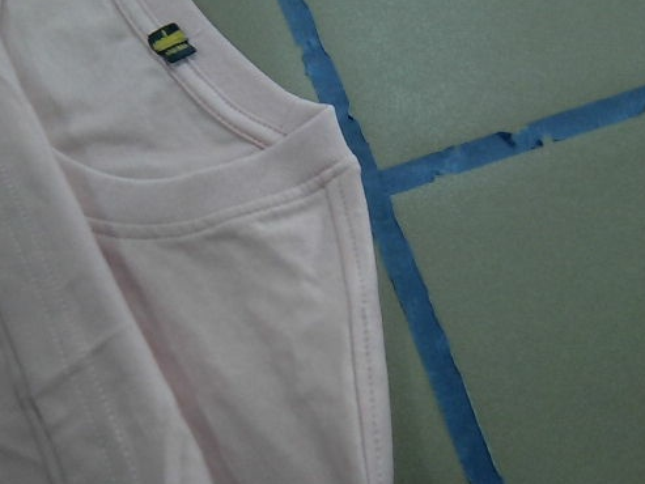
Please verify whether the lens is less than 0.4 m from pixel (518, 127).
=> Yes.
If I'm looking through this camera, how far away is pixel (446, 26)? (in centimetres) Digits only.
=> 22.0
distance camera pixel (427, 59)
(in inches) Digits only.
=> 8.5
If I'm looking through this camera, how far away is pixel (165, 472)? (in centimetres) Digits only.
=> 16.1
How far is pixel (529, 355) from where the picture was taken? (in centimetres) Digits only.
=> 17.4
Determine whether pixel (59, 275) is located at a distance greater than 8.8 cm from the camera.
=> Yes.
